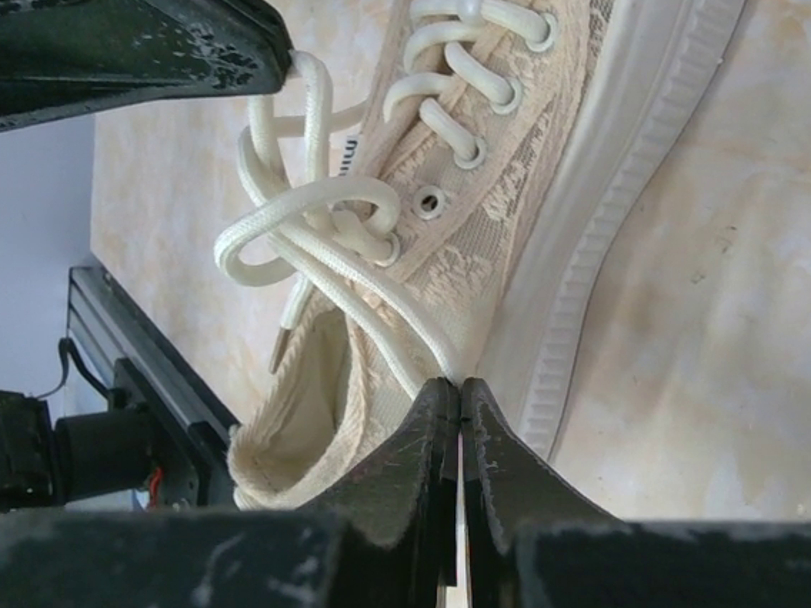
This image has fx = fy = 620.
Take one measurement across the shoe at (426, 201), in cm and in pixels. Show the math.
Physical size ≈ 10.3 cm
Edge pixels: (249, 124), (595, 275)
Size in the image = √((595 − 249)² + (275 − 124)²) = 378 px
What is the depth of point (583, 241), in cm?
17.3
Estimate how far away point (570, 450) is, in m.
0.204
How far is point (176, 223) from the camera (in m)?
0.453
